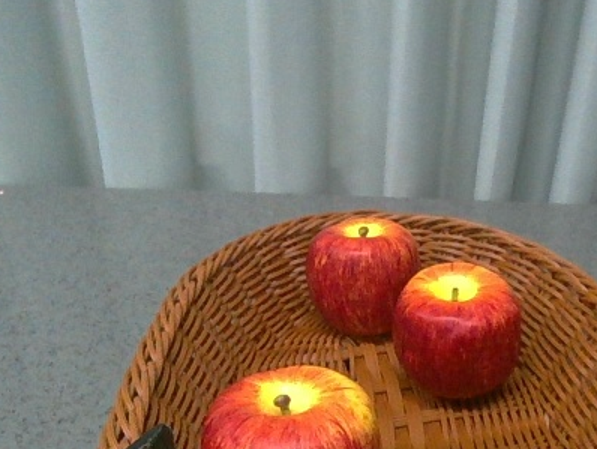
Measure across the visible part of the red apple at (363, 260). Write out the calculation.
Physical size ≈ 7.3 cm
Edge pixels: (363, 218), (363, 335)
Size in pixels = 335 - 218 = 117 px
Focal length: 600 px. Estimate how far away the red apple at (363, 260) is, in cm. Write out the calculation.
Depth = focal length × physical size / size in pixels = 600 × 7.3 / 117 = 37.4 cm
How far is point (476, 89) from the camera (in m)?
0.628
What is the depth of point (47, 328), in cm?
41.4
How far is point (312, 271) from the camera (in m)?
0.361
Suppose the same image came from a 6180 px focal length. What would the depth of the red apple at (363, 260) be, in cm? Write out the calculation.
Depth = focal length × physical size / size in pixels = 6180 × 7.3 / 117 = 385.6 cm
